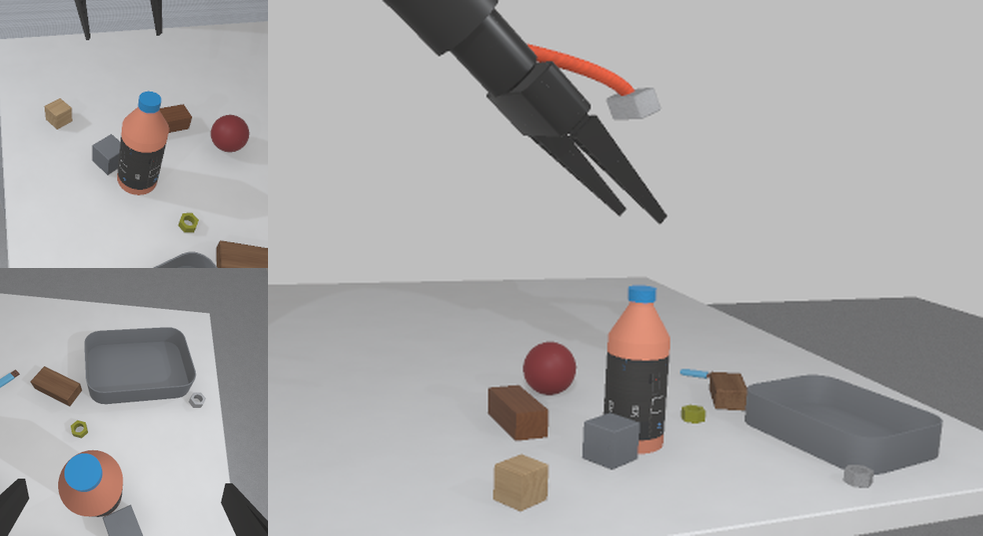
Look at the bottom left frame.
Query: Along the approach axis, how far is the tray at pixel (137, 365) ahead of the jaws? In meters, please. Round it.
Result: That'd be 0.37 m.
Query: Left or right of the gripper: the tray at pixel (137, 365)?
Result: It's right for the tray at pixel (137, 365).
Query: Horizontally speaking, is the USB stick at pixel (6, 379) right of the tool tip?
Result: No
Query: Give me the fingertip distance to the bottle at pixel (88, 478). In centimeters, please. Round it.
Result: Estimated at 9 cm.
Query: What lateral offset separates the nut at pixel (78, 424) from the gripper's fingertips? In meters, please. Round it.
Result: Something like 0.09 m left.
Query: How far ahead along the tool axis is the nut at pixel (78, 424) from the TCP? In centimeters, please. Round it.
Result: Something like 26 cm.
